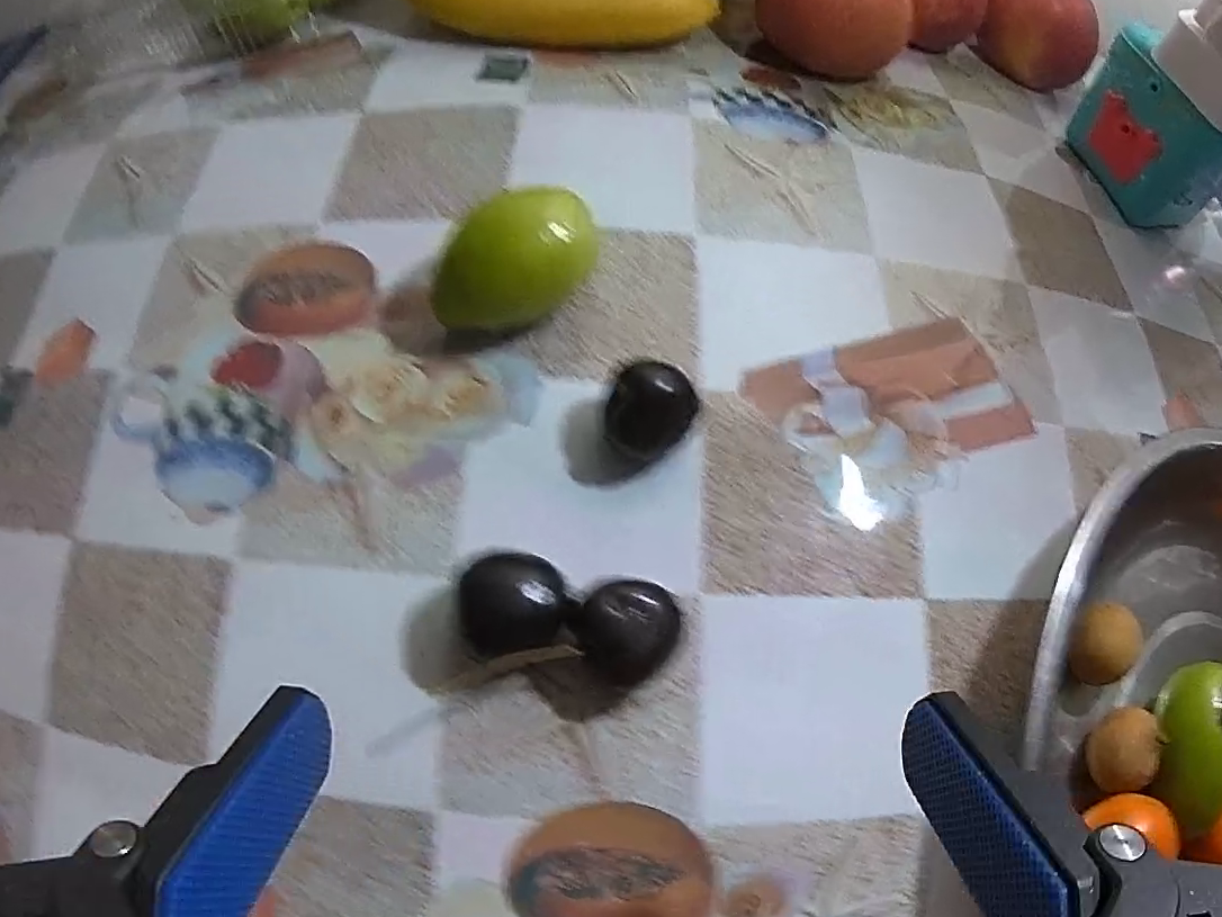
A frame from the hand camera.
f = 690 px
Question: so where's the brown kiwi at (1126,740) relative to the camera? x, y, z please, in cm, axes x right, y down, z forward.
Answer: (15.3, 7.4, 15.2)

